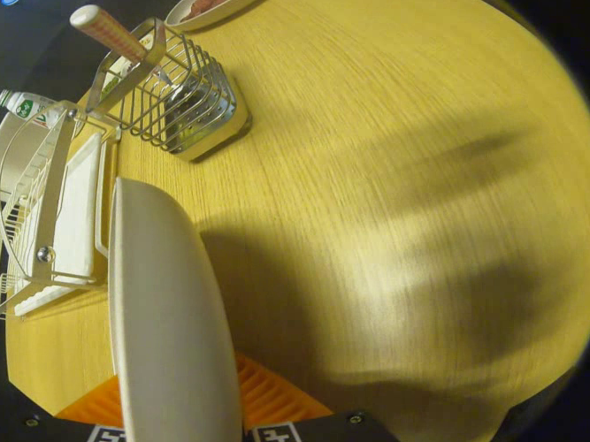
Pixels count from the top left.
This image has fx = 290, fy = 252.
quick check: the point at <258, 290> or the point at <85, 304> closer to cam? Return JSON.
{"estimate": "point at <258, 290>"}

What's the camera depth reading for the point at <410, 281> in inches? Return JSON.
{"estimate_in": 4.8}

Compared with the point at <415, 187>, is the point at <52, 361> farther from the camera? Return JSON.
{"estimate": true}

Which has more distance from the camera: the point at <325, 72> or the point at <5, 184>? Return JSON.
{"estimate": "point at <5, 184>"}

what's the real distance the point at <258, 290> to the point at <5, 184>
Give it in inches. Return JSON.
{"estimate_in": 21.0}

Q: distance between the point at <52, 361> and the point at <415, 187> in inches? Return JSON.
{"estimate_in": 18.4}

